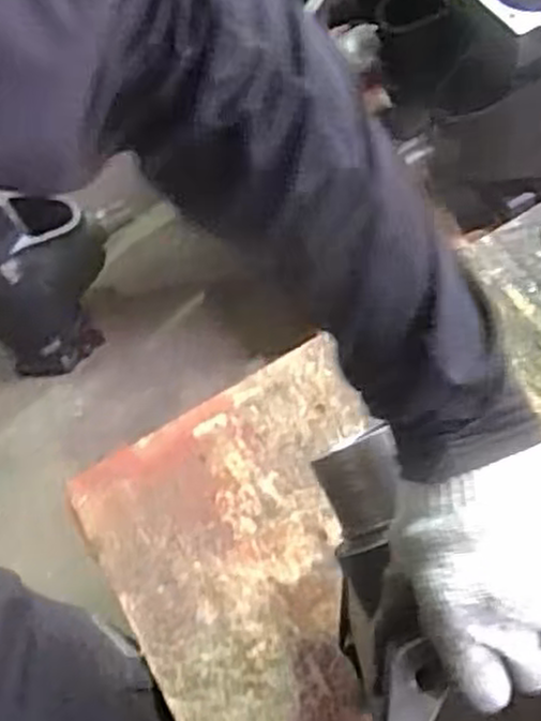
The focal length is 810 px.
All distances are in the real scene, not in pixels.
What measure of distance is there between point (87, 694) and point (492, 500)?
1.578 ft

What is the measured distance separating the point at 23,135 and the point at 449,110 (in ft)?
3.641

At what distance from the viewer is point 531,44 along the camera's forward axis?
1141mm

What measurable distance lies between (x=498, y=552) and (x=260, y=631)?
1.736ft

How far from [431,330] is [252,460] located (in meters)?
0.594

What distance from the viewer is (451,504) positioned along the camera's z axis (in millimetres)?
343

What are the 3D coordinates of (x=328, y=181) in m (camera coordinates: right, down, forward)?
(0.022, -0.066, 0.307)

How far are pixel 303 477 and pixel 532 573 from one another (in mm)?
563

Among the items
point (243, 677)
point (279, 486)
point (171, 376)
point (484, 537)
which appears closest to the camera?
point (484, 537)

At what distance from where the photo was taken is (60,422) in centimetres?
166.5

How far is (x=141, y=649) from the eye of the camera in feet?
2.696

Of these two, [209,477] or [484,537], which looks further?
[209,477]

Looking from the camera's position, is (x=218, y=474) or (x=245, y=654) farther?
(x=218, y=474)

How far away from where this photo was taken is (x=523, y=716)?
0.582 metres

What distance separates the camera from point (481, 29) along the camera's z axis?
1230mm

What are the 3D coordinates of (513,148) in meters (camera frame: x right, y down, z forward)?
(0.397, -0.346, 1.301)

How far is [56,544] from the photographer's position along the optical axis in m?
1.571

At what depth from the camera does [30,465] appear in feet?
5.389

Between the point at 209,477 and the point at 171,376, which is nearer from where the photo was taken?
the point at 209,477

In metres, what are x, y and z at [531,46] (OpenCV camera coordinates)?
(0.375, -0.449, 1.143)

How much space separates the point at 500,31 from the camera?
3.875ft

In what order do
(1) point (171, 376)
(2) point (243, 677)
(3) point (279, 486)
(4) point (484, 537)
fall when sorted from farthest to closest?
1. (1) point (171, 376)
2. (3) point (279, 486)
3. (2) point (243, 677)
4. (4) point (484, 537)

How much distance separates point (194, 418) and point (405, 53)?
0.757 metres
